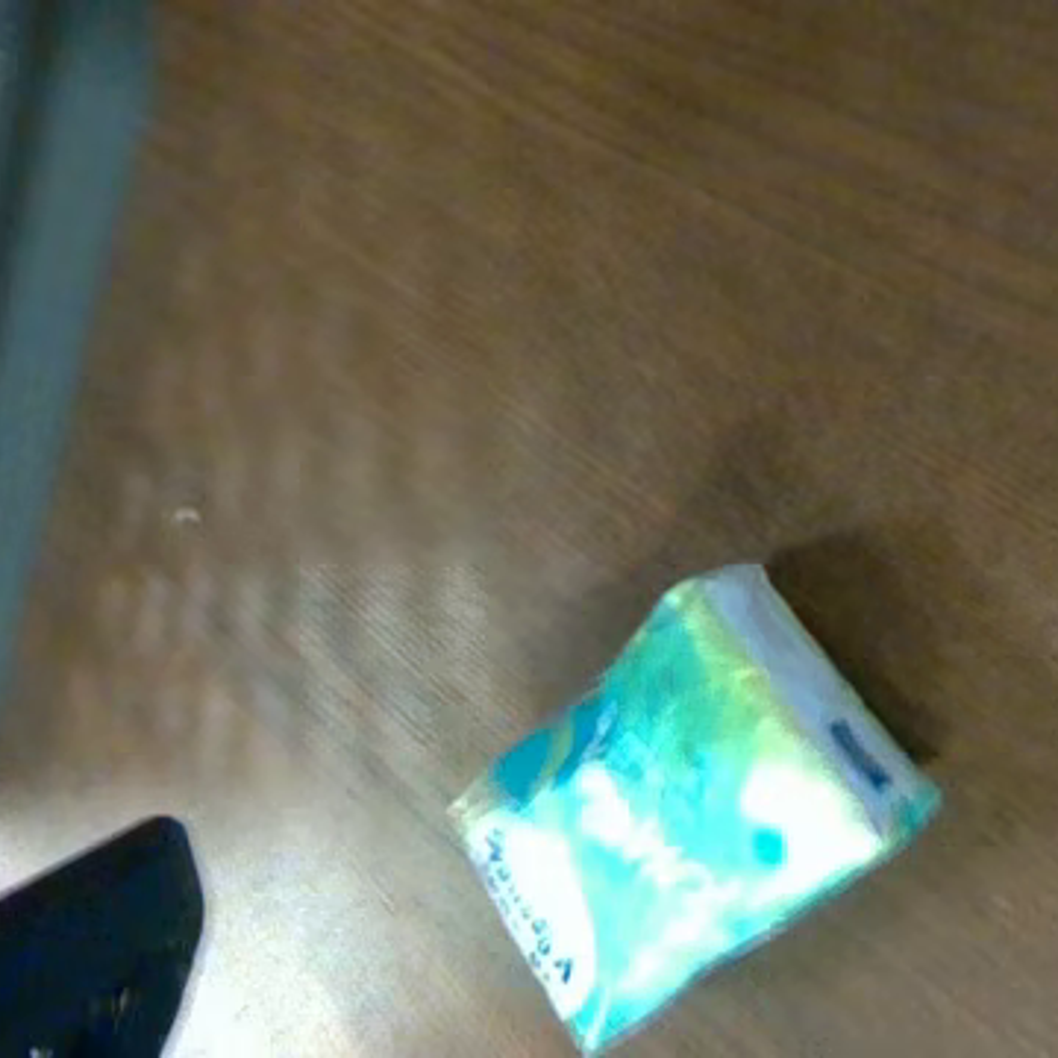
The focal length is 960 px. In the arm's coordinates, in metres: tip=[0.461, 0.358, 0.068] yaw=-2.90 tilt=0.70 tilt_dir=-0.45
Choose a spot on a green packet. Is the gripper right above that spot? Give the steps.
Green packet: pixel (718, 792)
Going straight down, the gripper lands at: (860, 766)
Gap right in the picture ~ -0.019 m
Gap up in the picture ~ -0.005 m
Picture right, in the arm's axes = (cos(yaw), sin(yaw)) = (cos(-2.90), sin(-2.90)) = (-0.971, -0.239)
Picture up, in the arm's axes = (-sin(yaw), cos(yaw)) = (0.239, -0.971)
Move = gap right * picture right + gap up * picture up = -0.019 * (-0.971, -0.239) + (-0.005) * (0.239, -0.971) = (0.017, 0.009) m
Goal = tip + move = (0.461, 0.358) + (0.017, 0.009) = (0.478, 0.367) m
Length of the move = sqrt(0.017**2 + 0.009**2) = 0.019 m
Lined up (within 0.02 m)? 0.019 < 0.02, so yes
